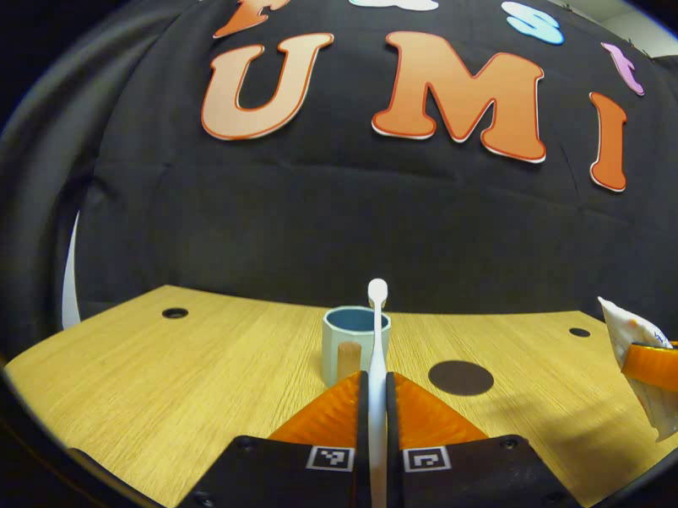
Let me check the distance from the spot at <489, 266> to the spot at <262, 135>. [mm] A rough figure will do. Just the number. 589
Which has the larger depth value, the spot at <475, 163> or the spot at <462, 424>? spot at <475, 163>
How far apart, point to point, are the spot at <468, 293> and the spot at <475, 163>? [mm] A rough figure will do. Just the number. 328
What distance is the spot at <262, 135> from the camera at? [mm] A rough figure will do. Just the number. 500
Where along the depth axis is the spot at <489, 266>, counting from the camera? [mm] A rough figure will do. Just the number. 532
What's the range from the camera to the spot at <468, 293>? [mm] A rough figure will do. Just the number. 557
